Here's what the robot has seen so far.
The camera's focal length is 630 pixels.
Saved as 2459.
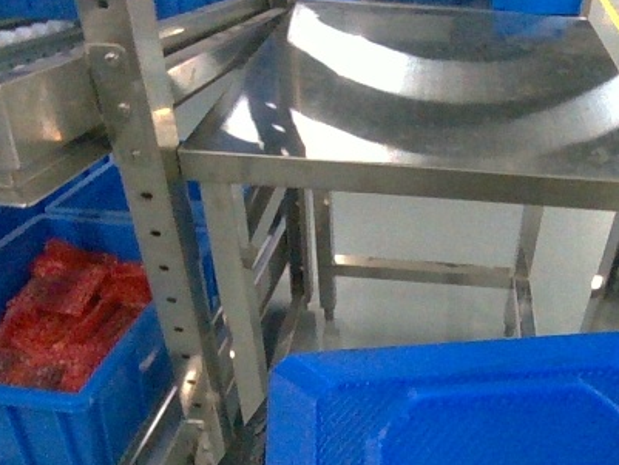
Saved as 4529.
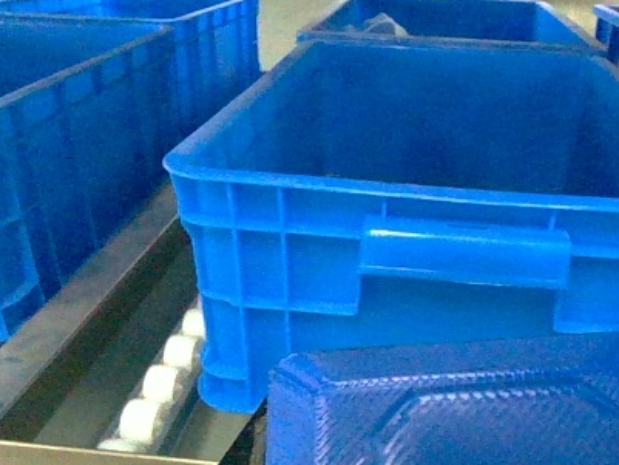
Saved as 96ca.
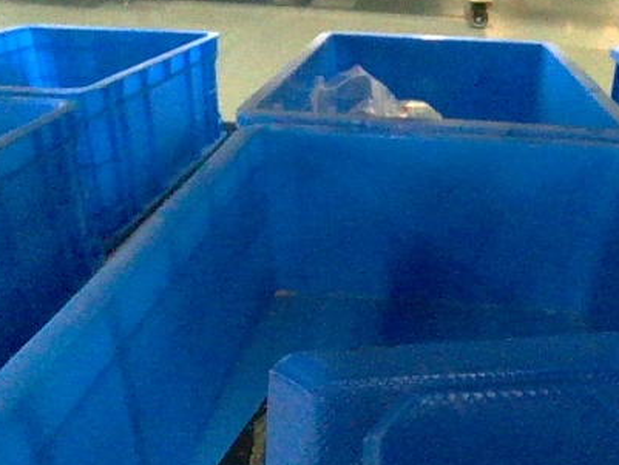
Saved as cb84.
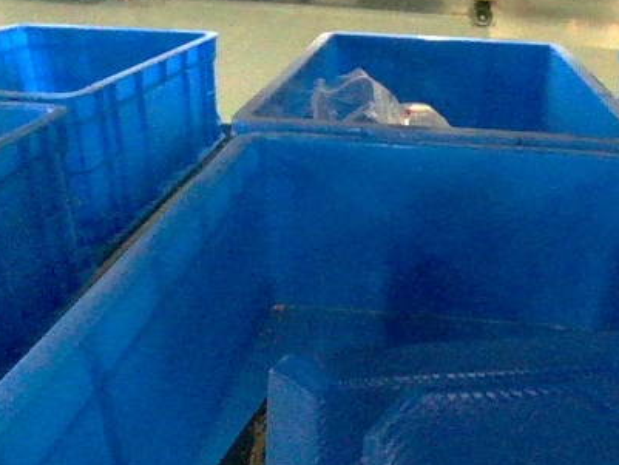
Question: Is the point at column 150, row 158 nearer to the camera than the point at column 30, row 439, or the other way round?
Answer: The point at column 30, row 439.

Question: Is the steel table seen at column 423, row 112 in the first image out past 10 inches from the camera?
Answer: Yes.

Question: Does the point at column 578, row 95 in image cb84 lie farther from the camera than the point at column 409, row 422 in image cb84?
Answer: Yes.

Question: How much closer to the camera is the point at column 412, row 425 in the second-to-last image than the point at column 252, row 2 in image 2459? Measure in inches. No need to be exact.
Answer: 41 inches.

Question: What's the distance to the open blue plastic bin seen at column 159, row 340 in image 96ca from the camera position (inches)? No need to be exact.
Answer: 13 inches.

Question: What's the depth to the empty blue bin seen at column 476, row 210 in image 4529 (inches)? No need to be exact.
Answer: 12 inches.

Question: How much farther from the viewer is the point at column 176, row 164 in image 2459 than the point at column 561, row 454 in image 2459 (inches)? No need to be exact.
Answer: 25 inches.

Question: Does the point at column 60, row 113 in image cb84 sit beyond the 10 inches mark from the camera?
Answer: Yes.

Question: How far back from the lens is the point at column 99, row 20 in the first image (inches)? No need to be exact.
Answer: 23 inches.

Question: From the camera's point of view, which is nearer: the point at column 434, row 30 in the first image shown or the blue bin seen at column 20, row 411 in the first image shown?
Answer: The blue bin seen at column 20, row 411 in the first image shown.

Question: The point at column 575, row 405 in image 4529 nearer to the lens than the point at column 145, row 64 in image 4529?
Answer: Yes.

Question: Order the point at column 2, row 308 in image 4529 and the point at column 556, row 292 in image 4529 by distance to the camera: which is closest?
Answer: The point at column 556, row 292 in image 4529.

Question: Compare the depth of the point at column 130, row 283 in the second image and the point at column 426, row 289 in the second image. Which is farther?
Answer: The point at column 130, row 283 in the second image.

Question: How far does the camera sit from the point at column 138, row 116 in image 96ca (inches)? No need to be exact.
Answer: 29 inches.

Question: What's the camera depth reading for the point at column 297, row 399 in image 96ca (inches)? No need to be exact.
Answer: 3 inches.

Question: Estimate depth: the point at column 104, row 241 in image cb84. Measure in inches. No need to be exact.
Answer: 27 inches.

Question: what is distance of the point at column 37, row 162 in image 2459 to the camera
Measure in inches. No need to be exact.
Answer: 22 inches.

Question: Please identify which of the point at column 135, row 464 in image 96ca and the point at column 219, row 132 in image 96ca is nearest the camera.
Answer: The point at column 135, row 464 in image 96ca.

